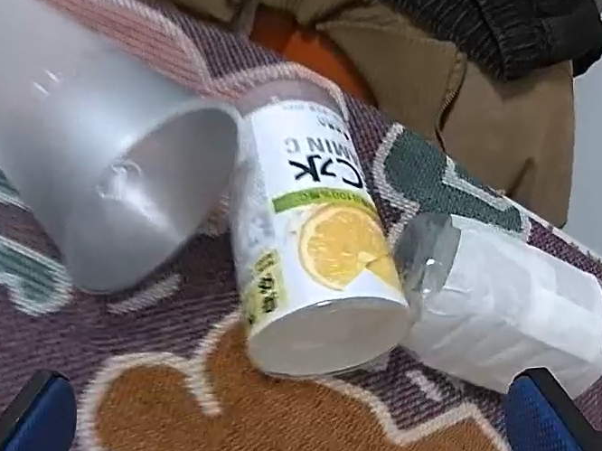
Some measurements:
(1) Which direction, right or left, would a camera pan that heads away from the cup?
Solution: Right.
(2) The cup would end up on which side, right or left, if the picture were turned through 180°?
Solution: Right.
